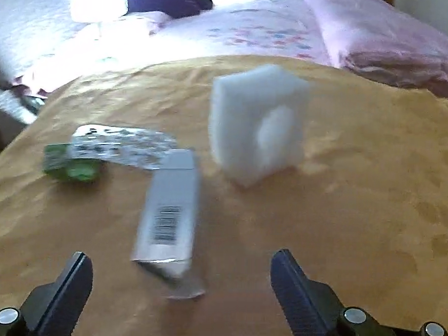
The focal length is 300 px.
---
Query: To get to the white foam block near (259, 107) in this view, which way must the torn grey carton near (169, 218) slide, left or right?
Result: right
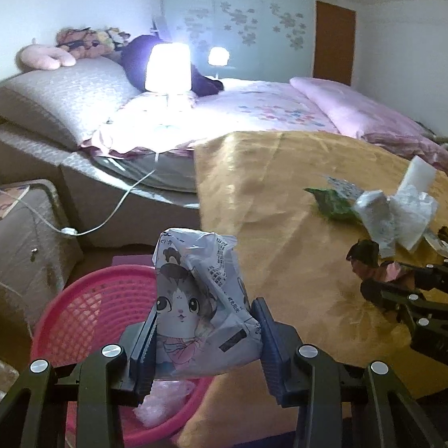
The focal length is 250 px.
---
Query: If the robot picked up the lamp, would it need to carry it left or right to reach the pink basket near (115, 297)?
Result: left
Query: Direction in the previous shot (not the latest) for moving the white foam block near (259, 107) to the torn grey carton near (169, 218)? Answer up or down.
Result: down
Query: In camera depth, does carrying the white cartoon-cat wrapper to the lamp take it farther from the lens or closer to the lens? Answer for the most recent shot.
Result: farther
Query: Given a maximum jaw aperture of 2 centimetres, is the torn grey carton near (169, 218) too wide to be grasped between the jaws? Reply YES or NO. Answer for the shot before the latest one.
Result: YES
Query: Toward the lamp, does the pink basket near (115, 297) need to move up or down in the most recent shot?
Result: up
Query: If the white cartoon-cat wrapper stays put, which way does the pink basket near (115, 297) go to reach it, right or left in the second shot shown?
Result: right
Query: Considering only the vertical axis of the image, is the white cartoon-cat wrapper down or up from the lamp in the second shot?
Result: down
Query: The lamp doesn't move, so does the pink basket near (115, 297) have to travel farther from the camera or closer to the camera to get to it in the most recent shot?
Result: farther
